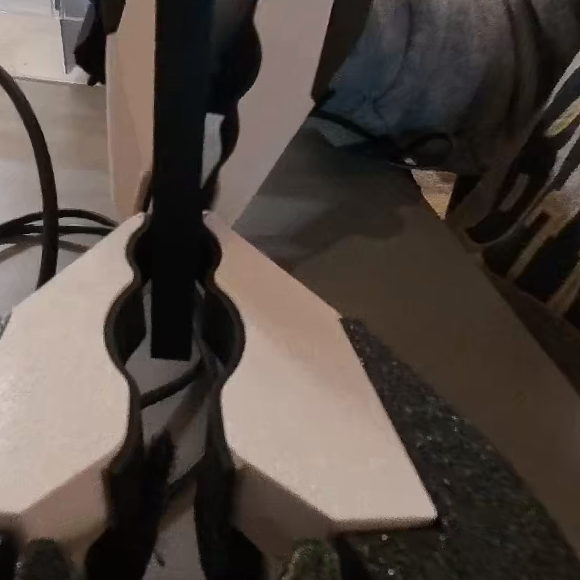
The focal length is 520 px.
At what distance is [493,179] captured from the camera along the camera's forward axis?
1.137 ft

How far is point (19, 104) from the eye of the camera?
23.0cm

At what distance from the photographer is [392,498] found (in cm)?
7.1

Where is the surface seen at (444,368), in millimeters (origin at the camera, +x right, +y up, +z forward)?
(61, -33, 247)

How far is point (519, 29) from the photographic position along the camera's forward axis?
13.51 inches

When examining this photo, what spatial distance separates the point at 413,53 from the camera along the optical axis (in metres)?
0.314

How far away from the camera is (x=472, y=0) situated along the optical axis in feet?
1.077

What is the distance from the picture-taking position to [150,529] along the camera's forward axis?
16.3 cm

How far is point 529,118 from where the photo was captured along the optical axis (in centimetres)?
36.0

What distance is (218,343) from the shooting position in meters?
0.105
